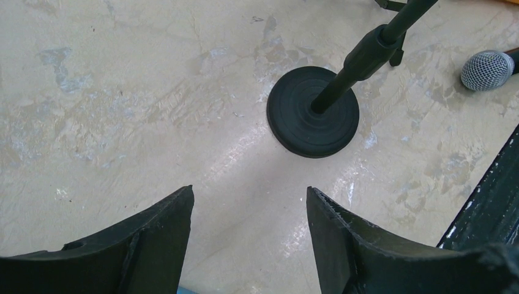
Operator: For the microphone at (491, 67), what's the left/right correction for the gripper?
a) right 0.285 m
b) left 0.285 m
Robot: a) right 0.285 m
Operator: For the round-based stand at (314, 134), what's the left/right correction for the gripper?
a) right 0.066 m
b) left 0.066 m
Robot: a) right 0.066 m
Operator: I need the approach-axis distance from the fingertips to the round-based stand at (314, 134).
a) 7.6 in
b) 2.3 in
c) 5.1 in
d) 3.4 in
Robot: c) 5.1 in
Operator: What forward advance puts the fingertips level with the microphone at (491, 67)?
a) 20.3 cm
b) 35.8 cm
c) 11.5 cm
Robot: a) 20.3 cm
